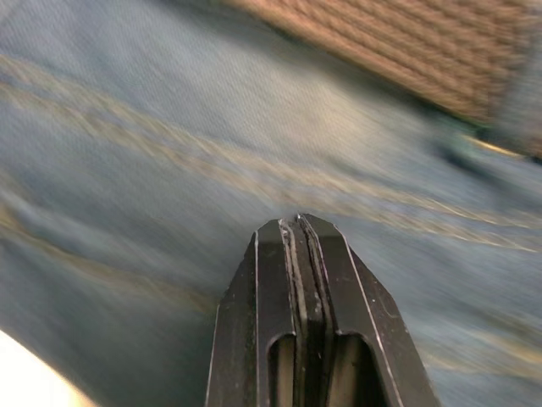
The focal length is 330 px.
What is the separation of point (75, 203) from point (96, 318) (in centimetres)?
3.5

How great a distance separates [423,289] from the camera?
101 millimetres

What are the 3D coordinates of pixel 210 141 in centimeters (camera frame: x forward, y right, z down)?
(10.8, -2.0, -1.9)

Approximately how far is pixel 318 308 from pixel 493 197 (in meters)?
0.08

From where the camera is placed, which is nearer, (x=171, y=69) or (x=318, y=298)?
(x=318, y=298)

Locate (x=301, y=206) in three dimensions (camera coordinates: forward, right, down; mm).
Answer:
(106, 10, 2)

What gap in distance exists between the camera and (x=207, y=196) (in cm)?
10.2

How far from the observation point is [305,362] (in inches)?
2.42

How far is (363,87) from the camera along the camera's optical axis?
11.6 cm

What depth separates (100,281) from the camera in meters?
0.10

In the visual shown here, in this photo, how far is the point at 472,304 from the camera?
98mm

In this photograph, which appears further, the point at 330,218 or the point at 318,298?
the point at 330,218

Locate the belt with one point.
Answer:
(406,50)

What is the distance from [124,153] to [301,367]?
0.267 feet

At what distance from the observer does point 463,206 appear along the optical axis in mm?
106

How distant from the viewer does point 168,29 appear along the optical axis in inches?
4.53

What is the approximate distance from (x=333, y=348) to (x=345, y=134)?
0.07 metres
